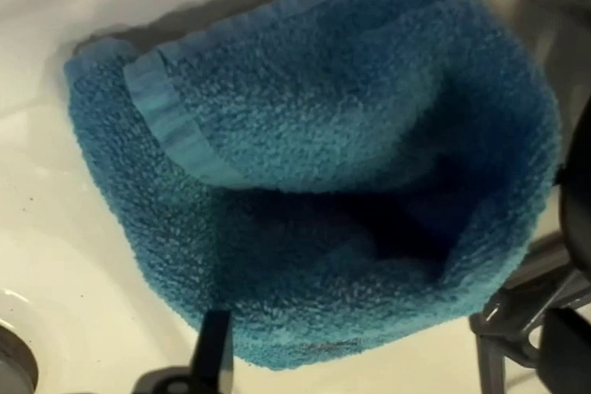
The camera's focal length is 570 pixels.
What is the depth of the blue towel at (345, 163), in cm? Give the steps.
Physical span ≈ 14.2 cm
Edge pixels: (122, 226), (556, 105)
Span in the image = √((556 − 122)² + (226 − 105)²) = 451 px
Distance from the camera = focal length × physical span / span in the image = 570 × 14.2 / 451 = 17.9 cm
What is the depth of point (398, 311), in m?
0.182
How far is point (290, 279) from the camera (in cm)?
18.6
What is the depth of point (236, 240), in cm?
19.8
